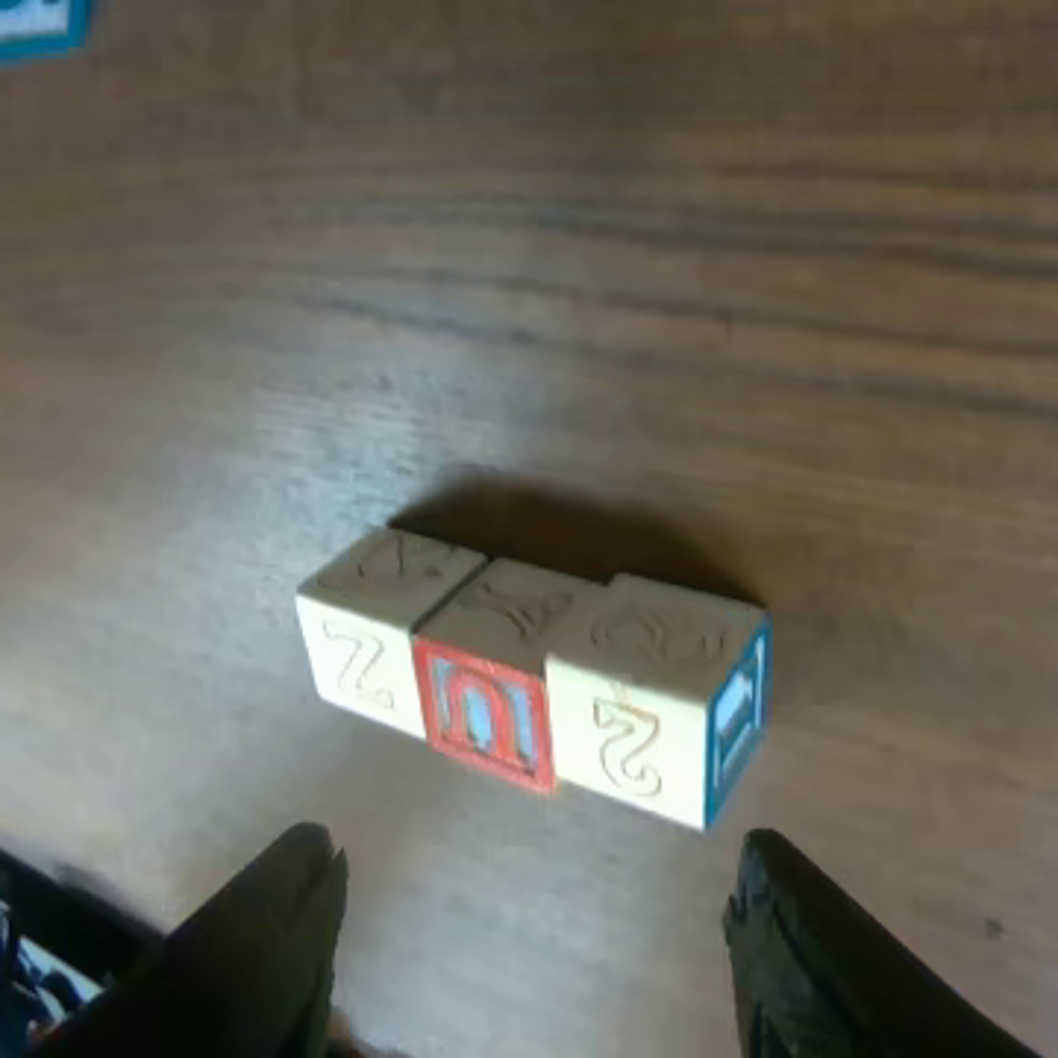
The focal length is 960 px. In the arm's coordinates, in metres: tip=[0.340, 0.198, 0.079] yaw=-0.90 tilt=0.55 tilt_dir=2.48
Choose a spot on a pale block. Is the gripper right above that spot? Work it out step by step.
Pale block: at (392, 577)
Where the gripper would land: (805, 497)
Offset right in the picture ≈ -0.076 m
Offset up in the picture ≈ -0.033 m
Picture right, in the arm's axes = (cos(yaw), sin(yaw)) = (cos(-0.90), sin(-0.90)) = (0.622, -0.783)
Picture up, in the arm's axes = (-sin(yaw), cos(yaw)) = (0.783, 0.622)
Move = offset right × picture right + offset up × picture up = -0.076 × (0.622, -0.783) + (-0.033) × (0.783, 0.622) = (-0.073, 0.039) m
New position = tip + move = (0.340, 0.198) + (-0.073, 0.039) = (0.267, 0.237) m
Length of the move = √((-0.073)² + 0.039²) = 0.083 m
Lined up (within 0.02 m)? 0.083 ≥ 0.02, so no
